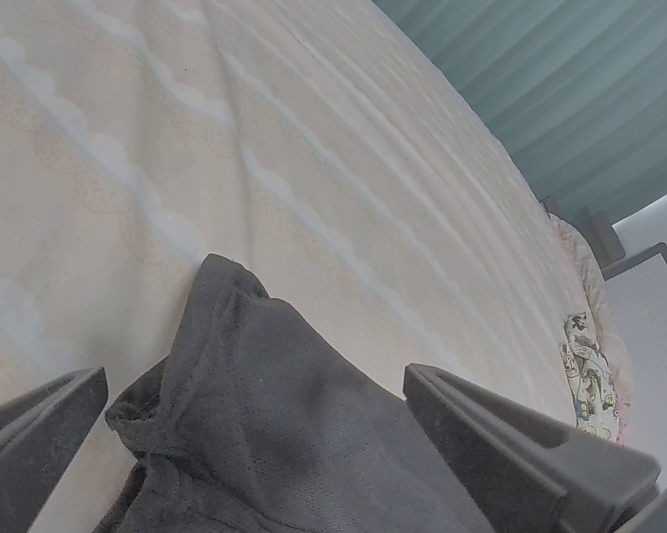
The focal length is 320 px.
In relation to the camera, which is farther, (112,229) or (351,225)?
(351,225)

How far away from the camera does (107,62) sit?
132 millimetres

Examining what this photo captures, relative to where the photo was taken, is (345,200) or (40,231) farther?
(345,200)

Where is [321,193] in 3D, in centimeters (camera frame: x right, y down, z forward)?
(-0.8, -5.1, 22.4)

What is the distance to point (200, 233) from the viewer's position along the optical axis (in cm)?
14.5

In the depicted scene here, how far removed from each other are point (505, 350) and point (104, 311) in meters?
0.393

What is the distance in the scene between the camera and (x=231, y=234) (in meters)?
0.156

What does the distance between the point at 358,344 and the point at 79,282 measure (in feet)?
0.497

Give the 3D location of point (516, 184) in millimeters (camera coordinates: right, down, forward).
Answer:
(581, -235, 961)

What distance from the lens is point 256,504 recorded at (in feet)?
0.341

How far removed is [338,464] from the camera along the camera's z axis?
134mm

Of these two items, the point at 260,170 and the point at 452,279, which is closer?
the point at 260,170

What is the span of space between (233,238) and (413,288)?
0.519ft

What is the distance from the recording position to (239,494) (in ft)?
0.335

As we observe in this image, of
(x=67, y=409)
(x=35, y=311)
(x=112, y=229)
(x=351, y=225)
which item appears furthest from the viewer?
(x=351, y=225)

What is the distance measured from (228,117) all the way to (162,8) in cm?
12.8

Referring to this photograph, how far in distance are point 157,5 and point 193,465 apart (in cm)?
30.0

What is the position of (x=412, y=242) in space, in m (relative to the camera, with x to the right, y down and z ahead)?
(0.070, -0.020, 0.291)

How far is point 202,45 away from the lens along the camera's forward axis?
0.191m

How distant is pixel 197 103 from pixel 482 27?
1480 mm

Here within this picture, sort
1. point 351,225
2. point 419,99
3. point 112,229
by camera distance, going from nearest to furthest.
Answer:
point 112,229 < point 351,225 < point 419,99

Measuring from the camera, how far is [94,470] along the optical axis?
0.270 feet

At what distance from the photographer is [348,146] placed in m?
0.282
